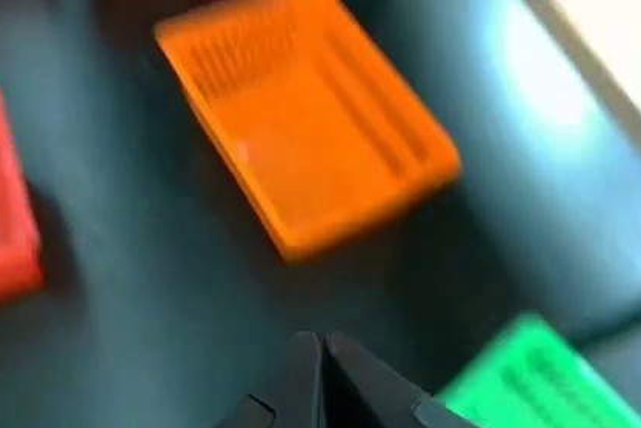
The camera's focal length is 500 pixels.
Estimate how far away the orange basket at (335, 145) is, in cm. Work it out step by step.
Physical size ≈ 11.6 cm
Opposite edges: (222, 153), (382, 55)
Apparent size = sqrt((382 - 222)^2 + (153 - 55)^2) = 188 px
Depth = focal length * physical size / apparent size = 500 * 11.6 / 188 = 30.9 cm
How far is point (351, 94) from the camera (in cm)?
33.6
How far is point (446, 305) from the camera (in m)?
0.304
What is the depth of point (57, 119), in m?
0.331
